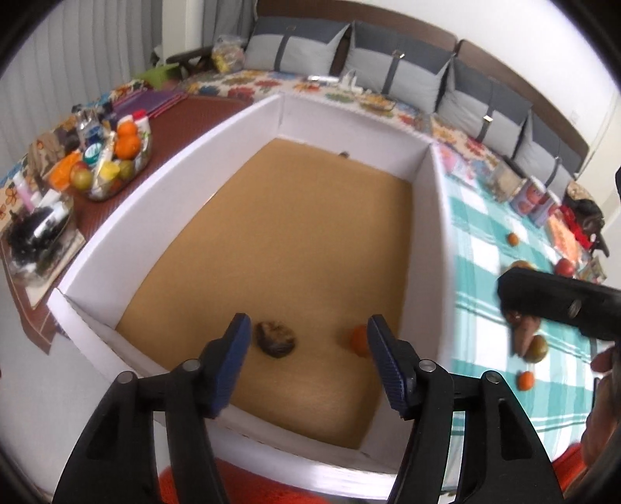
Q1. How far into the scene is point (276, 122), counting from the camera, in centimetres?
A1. It's roughly 41.7 centimetres from the lens.

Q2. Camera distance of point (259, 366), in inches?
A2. Somewhere near 8.3 inches.

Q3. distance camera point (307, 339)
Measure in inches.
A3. Roughly 9.3 inches.

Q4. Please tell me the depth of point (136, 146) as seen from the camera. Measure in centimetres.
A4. Roughly 40.4 centimetres.

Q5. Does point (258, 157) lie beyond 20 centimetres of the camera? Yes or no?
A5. Yes

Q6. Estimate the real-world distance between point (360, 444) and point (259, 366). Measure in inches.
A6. approx 5.1 inches

